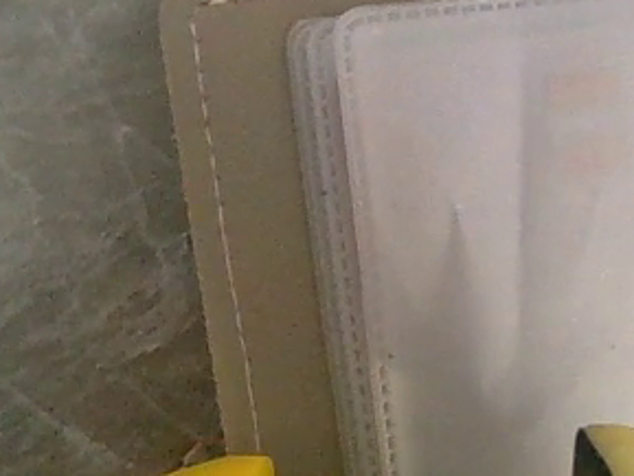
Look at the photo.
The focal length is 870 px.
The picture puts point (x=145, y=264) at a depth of 103 millimetres.
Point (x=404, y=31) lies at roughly 93 millimetres from the camera.
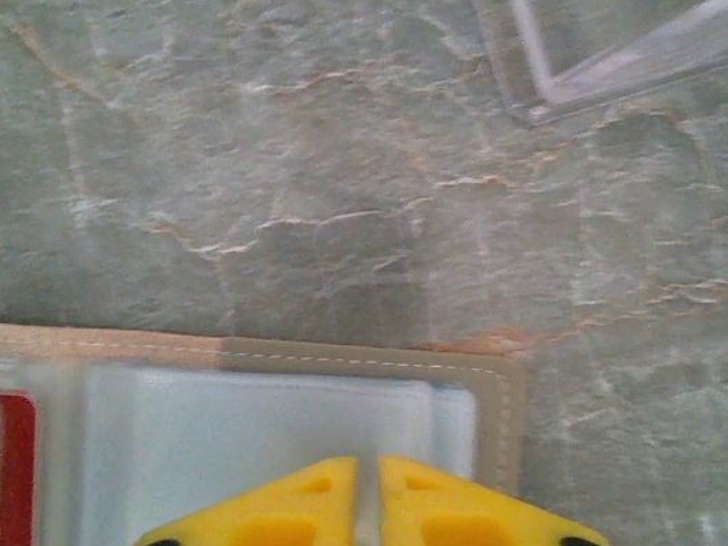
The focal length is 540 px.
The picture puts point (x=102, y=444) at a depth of 102 millimetres.
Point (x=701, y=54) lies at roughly 104 millimetres from the camera.
